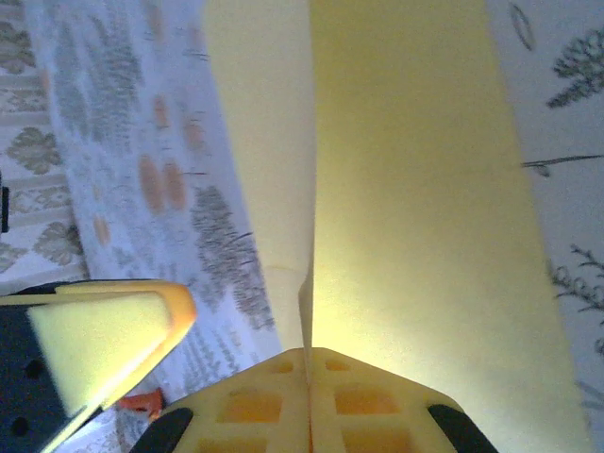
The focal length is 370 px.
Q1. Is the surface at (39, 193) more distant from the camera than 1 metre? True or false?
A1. false

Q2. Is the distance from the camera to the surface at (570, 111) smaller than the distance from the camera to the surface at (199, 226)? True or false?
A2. true

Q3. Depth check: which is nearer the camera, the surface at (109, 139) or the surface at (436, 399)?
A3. the surface at (436, 399)

